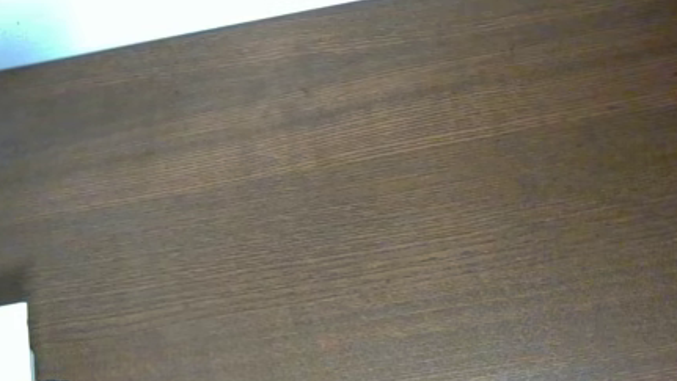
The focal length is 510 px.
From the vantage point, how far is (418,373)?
36.1cm

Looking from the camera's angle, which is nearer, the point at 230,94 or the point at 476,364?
the point at 476,364

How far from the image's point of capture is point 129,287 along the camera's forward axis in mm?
387

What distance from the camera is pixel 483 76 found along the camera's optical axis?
1.420ft

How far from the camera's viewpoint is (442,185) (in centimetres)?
40.5

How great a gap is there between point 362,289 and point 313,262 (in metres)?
0.042

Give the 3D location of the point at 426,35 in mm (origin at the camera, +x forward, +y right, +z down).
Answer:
(447, 74, -132)

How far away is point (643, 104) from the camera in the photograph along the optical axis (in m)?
0.420

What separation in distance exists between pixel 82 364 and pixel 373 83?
321 millimetres

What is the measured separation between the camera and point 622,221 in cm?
39.1

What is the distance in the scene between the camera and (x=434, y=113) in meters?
0.424

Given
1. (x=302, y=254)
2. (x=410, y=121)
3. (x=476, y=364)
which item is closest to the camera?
(x=476, y=364)

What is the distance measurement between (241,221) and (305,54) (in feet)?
0.514

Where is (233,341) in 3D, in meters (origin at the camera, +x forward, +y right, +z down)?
(0.372, -0.079, 0.113)

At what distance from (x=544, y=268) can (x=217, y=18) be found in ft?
1.108

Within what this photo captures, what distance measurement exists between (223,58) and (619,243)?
35.1cm

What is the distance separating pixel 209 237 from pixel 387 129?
0.167 m

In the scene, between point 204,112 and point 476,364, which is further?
point 204,112

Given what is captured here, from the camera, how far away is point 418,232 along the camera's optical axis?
1.291 feet

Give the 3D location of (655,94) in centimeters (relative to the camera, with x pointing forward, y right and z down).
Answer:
(42.3, 25.3, -7.6)

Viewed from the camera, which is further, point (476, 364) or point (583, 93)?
point (583, 93)

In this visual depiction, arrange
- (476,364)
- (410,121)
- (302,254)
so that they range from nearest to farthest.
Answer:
1. (476,364)
2. (302,254)
3. (410,121)

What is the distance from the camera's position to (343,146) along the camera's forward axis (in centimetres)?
41.8
